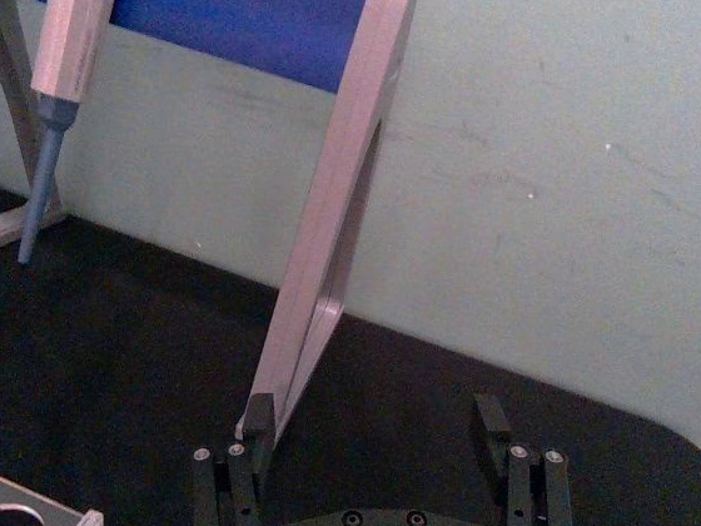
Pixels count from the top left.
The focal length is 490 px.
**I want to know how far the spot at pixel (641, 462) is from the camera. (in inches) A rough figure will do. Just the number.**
15

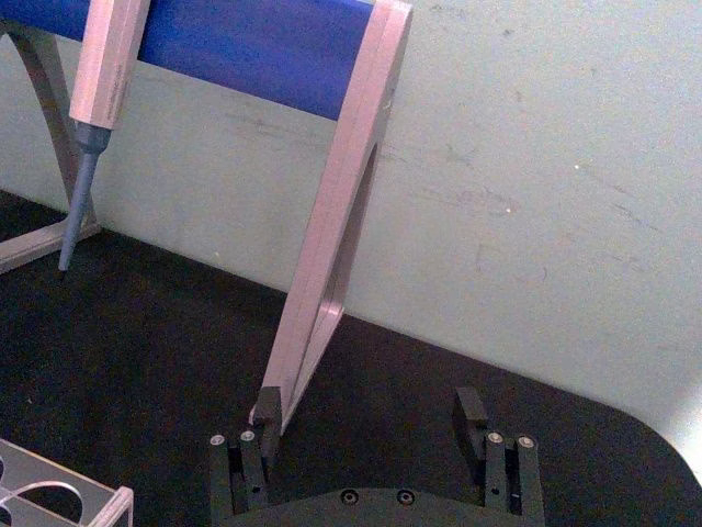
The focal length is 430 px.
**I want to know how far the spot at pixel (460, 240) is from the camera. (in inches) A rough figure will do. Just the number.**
16

